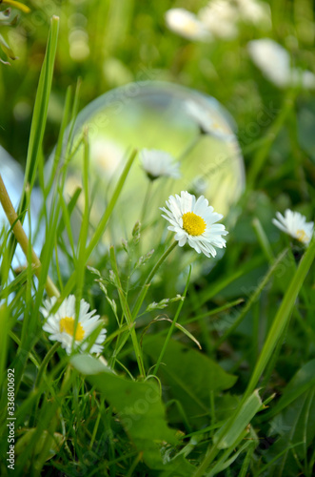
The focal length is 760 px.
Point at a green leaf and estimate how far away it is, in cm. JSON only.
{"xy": [136, 413], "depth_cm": 25.3}
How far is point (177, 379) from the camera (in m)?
0.32
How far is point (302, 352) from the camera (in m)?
0.36
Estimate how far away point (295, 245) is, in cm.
32.0
